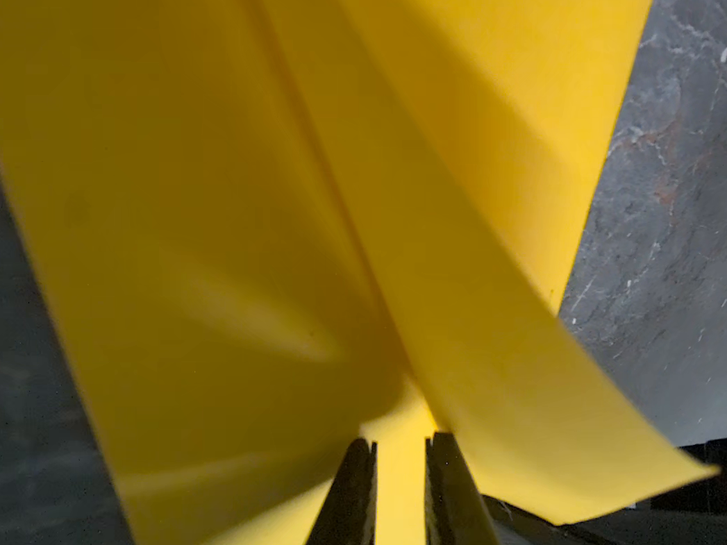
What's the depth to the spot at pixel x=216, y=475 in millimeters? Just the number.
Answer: 86
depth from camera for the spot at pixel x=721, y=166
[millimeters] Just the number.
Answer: 143
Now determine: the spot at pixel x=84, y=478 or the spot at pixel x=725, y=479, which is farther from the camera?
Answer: spot at pixel x=725, y=479
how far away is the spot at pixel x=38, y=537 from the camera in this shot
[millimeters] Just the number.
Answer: 74
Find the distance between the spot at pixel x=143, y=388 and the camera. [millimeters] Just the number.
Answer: 69
